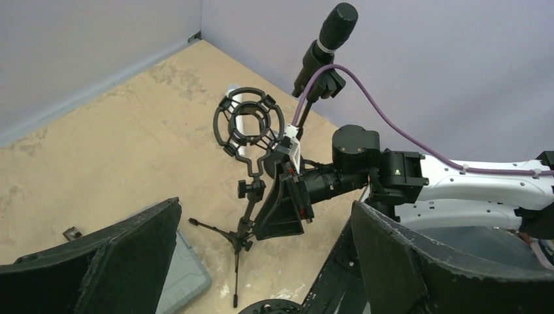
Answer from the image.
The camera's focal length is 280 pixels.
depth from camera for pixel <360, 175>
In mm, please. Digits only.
439
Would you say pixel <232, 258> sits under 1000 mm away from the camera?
Yep.
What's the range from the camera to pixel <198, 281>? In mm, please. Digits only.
500
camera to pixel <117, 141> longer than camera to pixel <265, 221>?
Yep.
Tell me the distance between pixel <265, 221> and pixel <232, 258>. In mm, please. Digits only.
193
